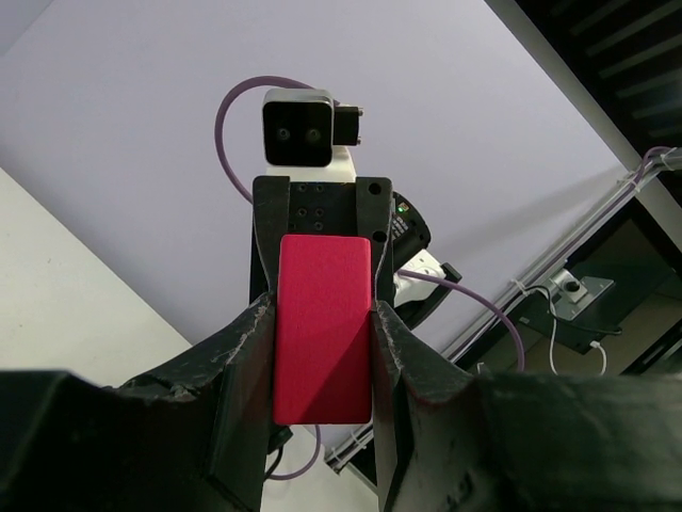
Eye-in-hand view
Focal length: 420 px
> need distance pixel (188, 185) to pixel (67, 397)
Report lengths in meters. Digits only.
0.829
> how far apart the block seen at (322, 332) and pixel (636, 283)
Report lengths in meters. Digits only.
0.839
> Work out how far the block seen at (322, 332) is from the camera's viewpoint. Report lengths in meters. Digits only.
0.128
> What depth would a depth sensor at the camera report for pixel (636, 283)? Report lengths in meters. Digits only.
0.761
